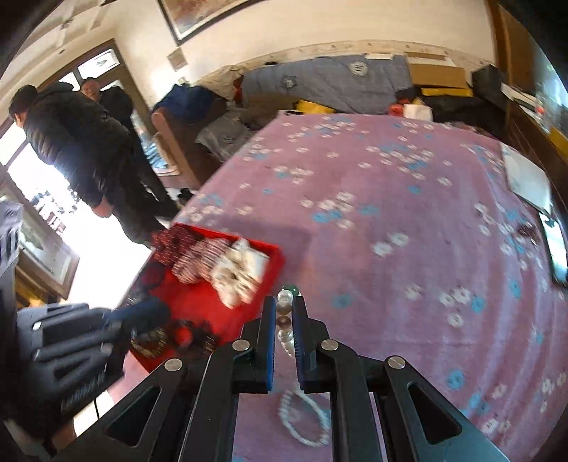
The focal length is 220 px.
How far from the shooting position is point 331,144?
18.57 inches

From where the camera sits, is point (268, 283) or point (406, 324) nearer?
point (406, 324)

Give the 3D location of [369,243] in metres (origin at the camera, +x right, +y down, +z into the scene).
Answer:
(0.125, -0.003, 0.288)

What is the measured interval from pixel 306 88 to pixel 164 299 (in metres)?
1.688

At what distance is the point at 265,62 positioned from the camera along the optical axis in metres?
1.508

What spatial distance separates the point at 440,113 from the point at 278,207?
3.569 ft

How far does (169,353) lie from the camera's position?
257mm

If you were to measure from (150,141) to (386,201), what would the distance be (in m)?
3.932

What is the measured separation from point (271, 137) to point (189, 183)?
1.663 metres

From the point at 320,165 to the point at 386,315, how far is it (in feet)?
1.061

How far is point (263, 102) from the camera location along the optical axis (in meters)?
1.578

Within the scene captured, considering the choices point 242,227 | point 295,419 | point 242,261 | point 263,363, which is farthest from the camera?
point 242,227

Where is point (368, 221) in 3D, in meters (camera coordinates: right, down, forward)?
(0.133, -0.035, 0.310)

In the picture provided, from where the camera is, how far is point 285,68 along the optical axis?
4.420ft

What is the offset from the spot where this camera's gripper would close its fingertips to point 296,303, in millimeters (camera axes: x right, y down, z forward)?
(8, -5, -16)

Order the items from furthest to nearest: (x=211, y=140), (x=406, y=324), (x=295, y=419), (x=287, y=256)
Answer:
1. (x=211, y=140)
2. (x=287, y=256)
3. (x=406, y=324)
4. (x=295, y=419)

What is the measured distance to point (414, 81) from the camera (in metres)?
0.773

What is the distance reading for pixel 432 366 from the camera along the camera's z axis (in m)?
0.167

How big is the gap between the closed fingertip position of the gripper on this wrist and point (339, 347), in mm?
56

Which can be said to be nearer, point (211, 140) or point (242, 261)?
point (242, 261)

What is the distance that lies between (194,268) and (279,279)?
0.128m

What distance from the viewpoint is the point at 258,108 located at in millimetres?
1622

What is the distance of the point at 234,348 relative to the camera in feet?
0.252

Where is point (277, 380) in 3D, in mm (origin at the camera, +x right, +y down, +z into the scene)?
(-4, 152, 212)

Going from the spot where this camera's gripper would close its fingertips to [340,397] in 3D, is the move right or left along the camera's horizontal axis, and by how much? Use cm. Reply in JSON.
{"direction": "right", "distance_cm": 1.7}

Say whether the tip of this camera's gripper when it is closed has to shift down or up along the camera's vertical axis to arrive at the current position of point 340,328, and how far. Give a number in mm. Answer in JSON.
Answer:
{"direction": "down", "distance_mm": 59}

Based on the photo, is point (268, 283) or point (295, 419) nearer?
point (295, 419)
